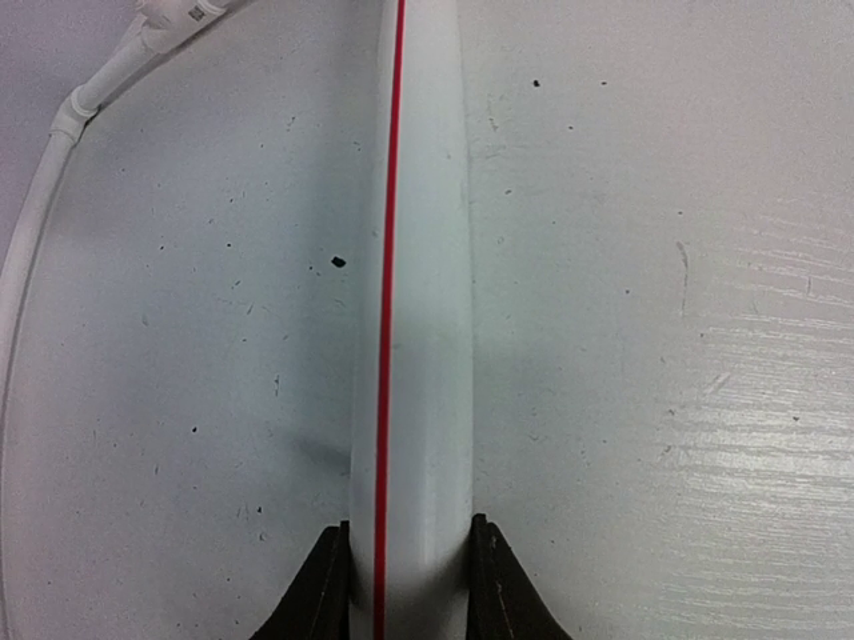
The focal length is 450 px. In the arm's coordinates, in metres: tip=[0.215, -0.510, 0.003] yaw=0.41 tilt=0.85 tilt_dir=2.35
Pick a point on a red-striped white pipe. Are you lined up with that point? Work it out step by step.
Red-striped white pipe: pixel (410, 496)
Spot straight below the gripper: (417, 541)
Gap right in the picture ≈ 0.004 m
Gap up in the picture ≈ 0.012 m
Picture right, in the arm's axes = (cos(yaw), sin(yaw)) = (cos(0.41), sin(0.41)) = (0.917, 0.399)
Picture up, in the arm's axes = (-sin(yaw), cos(yaw)) = (-0.399, 0.917)
Move = gap right × picture right + gap up × picture up = 0.004 × (0.917, 0.399) + 0.012 × (-0.399, 0.917) = (-0.001, 0.013) m
Target = tip + move = (0.215, -0.510) + (-0.001, 0.013) = (0.214, -0.497) m
Length of the move = √((-0.001)² + 0.013²) = 0.013 m
Lined up (within 0.02 m)? 0.013 < 0.02, so yes
